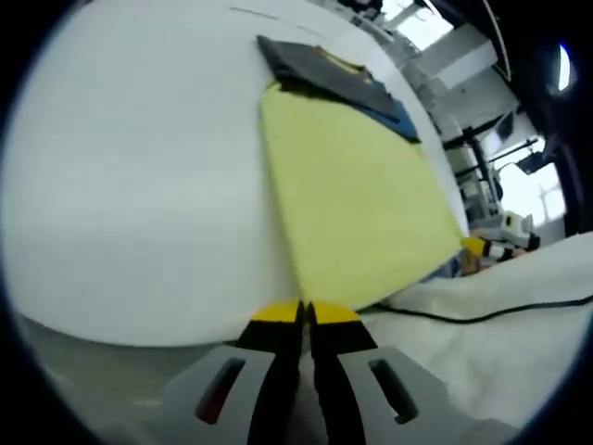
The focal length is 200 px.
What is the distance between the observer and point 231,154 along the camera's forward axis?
0.150m

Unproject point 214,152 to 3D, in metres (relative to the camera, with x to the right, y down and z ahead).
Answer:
(-0.073, -0.053, 0.142)

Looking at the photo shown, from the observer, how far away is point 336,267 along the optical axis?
0.155 meters

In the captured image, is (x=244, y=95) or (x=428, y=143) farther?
(x=428, y=143)

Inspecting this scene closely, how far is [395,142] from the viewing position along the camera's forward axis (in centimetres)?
30.7

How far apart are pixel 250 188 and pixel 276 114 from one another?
0.090m

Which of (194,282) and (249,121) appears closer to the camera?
(194,282)

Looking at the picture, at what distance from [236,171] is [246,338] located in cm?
12.1

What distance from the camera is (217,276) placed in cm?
12.2

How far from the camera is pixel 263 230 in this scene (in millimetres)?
148

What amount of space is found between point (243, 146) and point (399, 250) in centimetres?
19.8

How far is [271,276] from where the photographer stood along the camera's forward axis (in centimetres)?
14.2

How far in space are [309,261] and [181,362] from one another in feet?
0.413

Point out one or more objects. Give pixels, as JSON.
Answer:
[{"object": "black cable", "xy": [463, 321]}]

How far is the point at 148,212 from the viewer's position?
105 millimetres

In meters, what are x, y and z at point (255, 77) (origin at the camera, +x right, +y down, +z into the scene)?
(-0.058, -0.169, 0.187)

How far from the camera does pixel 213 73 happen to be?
0.521ft
